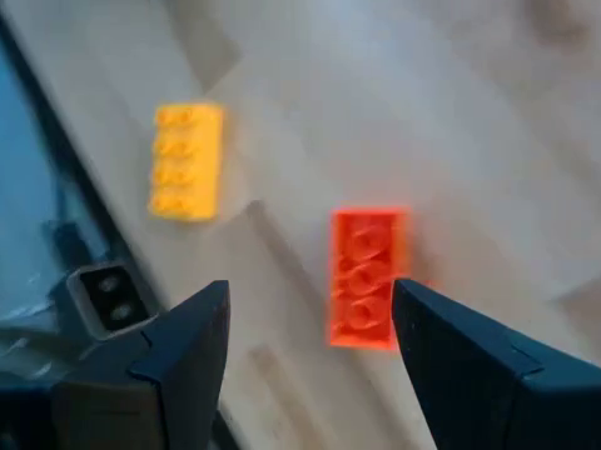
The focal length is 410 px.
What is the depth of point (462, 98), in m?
0.183
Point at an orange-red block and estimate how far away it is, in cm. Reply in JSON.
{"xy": [368, 230], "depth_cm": 18.1}
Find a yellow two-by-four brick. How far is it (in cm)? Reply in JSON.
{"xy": [185, 174], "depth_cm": 22.1}
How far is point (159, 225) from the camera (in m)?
0.255
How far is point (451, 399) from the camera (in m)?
0.078
